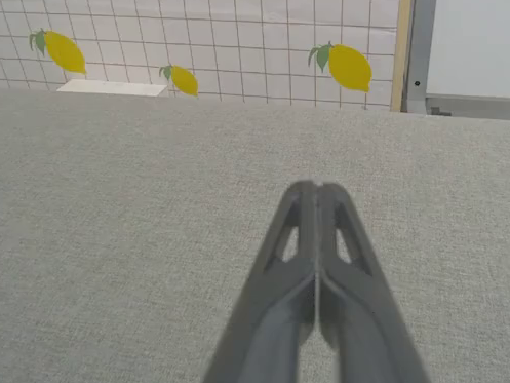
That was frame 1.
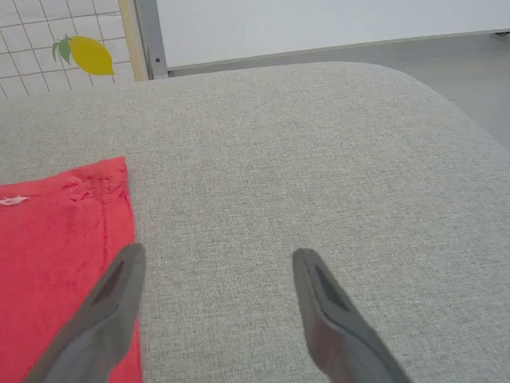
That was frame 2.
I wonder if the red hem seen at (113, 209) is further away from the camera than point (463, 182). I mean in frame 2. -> nope
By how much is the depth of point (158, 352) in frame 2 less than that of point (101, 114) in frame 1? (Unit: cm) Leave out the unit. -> 29.6
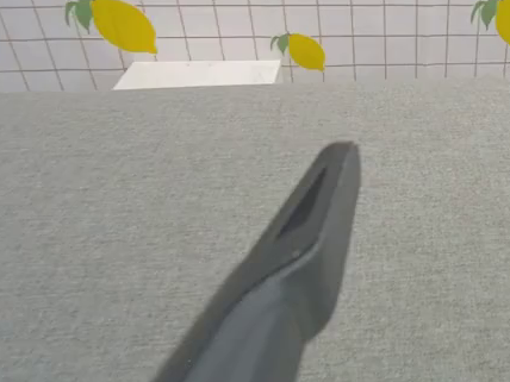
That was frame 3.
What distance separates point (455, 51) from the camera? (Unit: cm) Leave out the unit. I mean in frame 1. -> 103.1
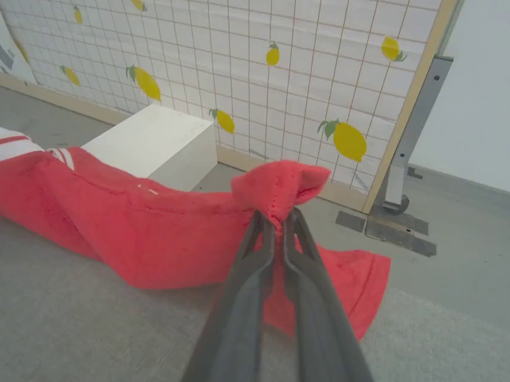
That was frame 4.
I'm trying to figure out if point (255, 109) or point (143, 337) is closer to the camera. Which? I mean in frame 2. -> point (143, 337)
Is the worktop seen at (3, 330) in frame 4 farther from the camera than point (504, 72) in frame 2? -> nope
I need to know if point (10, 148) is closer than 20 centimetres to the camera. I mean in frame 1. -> nope
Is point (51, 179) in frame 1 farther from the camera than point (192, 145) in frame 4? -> nope
